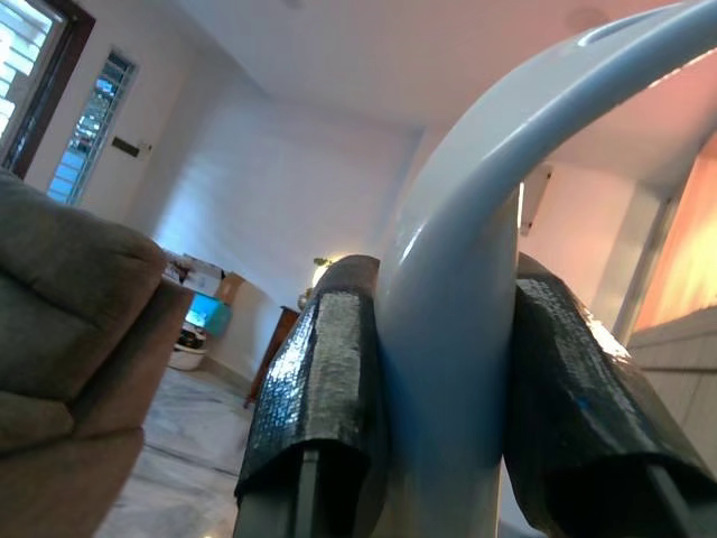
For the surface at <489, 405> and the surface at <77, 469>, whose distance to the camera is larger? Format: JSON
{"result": "surface at <77, 469>"}
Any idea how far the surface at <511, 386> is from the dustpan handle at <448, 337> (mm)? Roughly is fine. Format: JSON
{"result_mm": 13}
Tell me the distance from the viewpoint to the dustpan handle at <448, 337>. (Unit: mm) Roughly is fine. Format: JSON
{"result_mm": 63}
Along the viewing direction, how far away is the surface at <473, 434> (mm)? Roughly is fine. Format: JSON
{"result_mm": 70}
